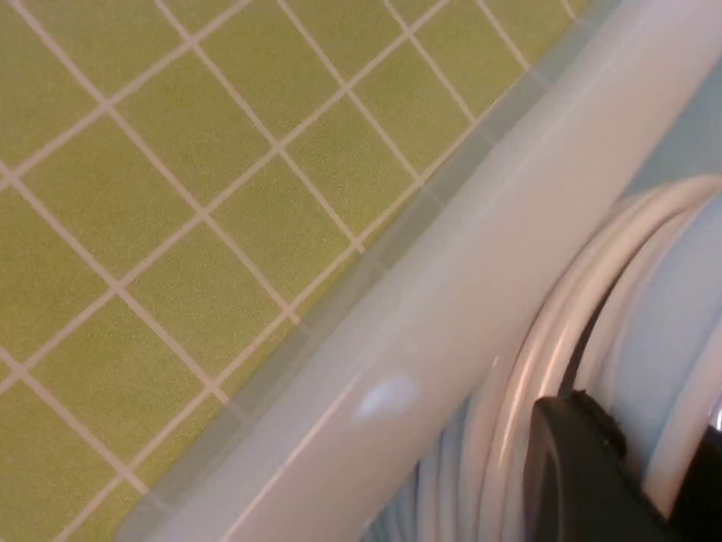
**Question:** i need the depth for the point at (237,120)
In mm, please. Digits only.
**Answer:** 252

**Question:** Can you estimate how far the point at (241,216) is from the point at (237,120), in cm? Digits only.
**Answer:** 3.6

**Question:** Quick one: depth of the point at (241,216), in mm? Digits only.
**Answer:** 250

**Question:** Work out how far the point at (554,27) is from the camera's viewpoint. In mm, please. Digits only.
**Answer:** 323

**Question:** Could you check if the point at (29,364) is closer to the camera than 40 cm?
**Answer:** Yes.

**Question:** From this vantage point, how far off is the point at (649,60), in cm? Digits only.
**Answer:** 14.1

